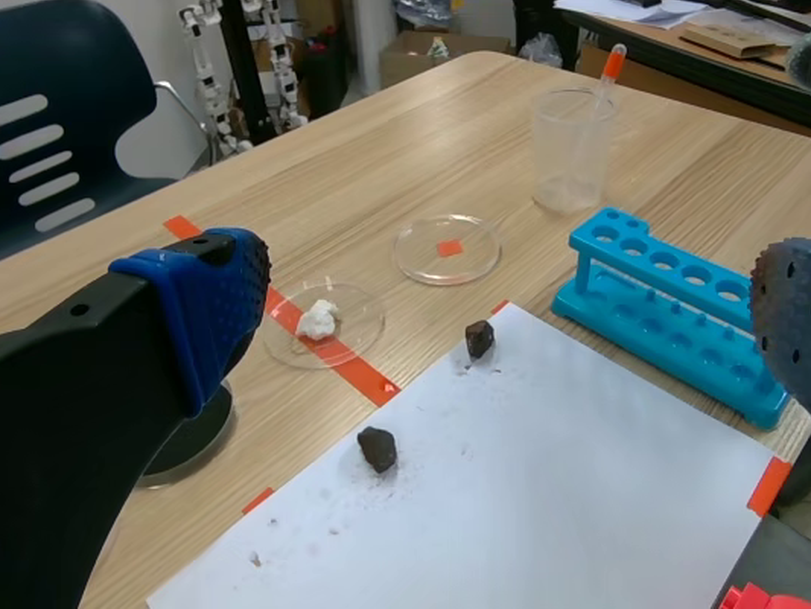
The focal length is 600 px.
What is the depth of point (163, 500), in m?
0.35
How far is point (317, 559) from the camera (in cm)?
31.6
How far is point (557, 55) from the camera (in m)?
2.28
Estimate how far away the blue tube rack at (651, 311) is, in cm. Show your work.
True span ≈ 7.5 cm
Edges: (654, 363), (711, 262)
Span in pixels = √((711 - 654)² + (363 - 262)²) = 116 px
Distance = focal length · true span / span in pixels = 600 · 7.5 / 116 = 38.8 cm
